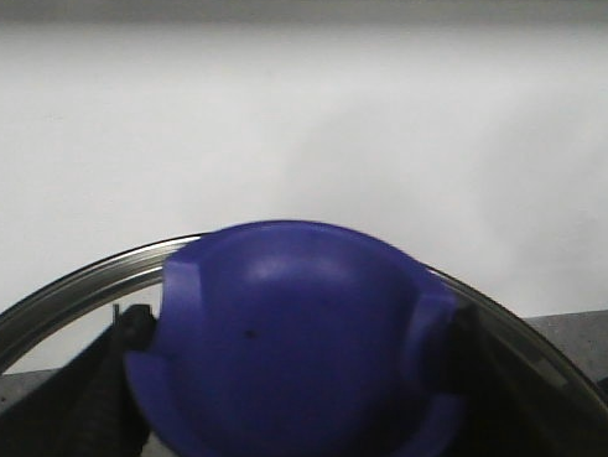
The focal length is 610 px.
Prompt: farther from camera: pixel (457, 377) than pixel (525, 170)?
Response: No.

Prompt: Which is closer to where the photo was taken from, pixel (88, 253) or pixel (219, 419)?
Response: The nearer one is pixel (219, 419).

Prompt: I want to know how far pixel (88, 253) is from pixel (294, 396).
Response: I get 34.4 cm.

